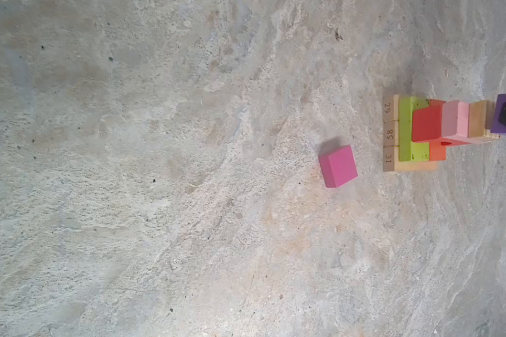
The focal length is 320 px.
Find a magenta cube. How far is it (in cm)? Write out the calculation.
Position in the image: (339, 165)
Opposite edges: (334, 151), (343, 184)
Size in pixels = √((343 - 334)² + (184 - 151)²) = 34 px
True size ≈ 3.0 cm
Distance = focal length × true size / size in pixels = 320 × 3.0 / 34 = 28.2 cm
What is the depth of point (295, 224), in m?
0.29
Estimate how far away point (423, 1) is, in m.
0.37
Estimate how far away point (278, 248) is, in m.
0.29
